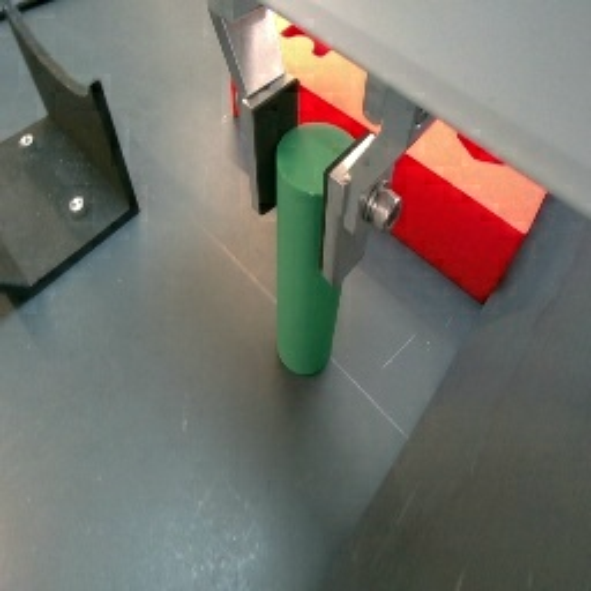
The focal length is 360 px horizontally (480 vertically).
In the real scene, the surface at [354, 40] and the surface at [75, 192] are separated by 24.4 cm, point to point.
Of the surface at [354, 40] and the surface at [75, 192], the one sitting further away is the surface at [75, 192].
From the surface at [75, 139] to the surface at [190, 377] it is 17.5 cm.
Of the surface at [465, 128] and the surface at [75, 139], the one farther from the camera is the surface at [75, 139].
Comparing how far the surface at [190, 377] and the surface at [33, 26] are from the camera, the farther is the surface at [33, 26].
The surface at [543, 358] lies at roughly 16.4 cm from the camera.
